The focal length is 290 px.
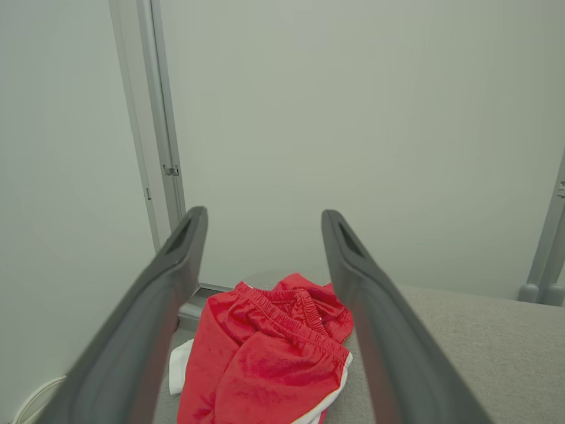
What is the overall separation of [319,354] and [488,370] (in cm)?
19.0

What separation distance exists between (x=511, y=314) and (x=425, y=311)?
117mm

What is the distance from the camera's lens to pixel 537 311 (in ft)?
1.361

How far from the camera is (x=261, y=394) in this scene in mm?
252

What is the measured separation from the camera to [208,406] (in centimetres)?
25.0

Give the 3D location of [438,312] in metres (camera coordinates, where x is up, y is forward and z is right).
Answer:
(-0.136, 0.406, 0.210)

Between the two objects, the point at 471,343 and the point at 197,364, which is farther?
the point at 471,343

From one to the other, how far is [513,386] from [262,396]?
260 millimetres

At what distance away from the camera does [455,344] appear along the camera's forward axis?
34.9 cm

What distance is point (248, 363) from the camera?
27.2 centimetres

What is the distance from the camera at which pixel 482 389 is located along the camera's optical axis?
0.301 m

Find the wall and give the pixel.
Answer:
(349, 118)

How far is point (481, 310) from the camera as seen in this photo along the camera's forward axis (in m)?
0.418

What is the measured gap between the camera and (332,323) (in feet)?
1.252

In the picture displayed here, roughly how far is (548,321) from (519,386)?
0.142 metres

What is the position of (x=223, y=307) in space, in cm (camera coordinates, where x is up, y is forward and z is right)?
(-10.9, 32.2, -6.7)
